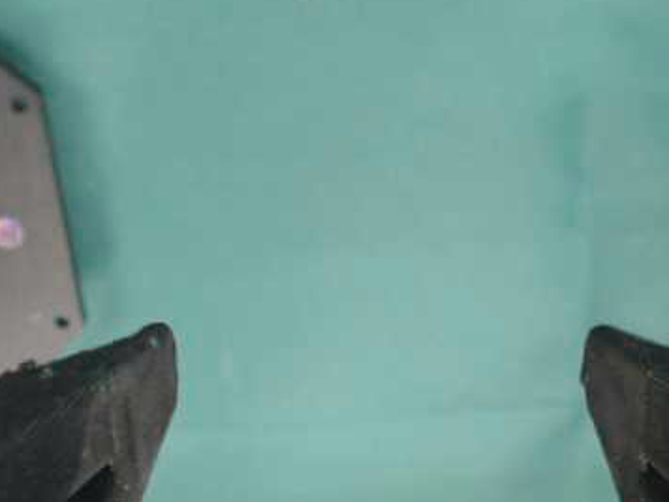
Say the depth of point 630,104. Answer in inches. 16.3 inches
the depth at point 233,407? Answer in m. 0.458 metres
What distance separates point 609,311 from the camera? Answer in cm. 44.4 centimetres
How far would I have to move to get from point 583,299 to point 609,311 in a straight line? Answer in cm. 1.1 centimetres
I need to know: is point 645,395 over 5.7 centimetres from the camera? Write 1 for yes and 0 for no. 1
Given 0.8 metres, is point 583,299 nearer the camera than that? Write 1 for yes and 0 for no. 1
